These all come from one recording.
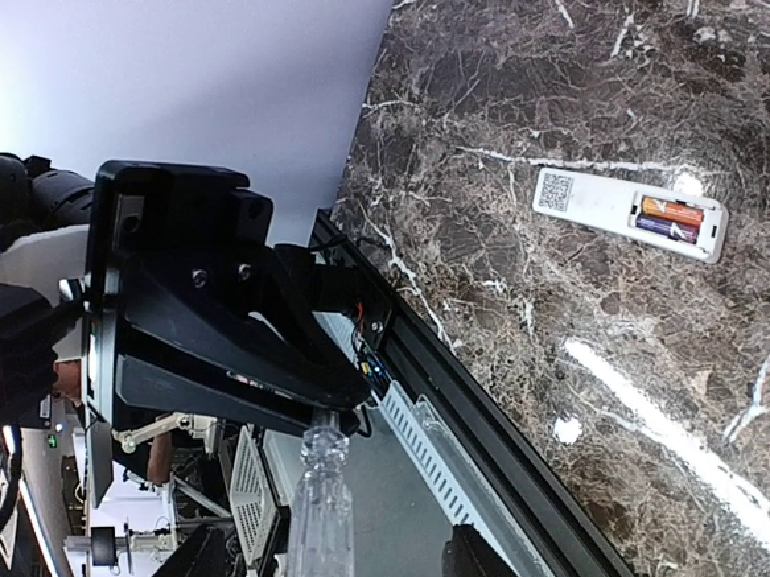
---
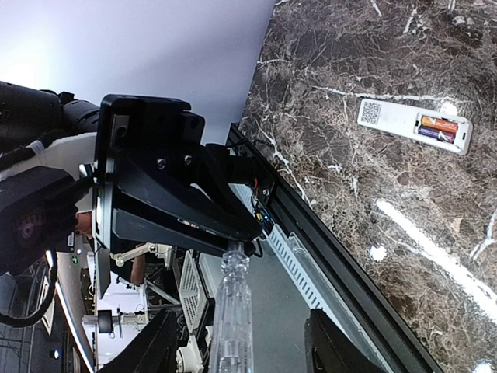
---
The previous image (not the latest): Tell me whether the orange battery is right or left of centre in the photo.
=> Right.
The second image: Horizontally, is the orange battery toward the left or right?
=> Right.
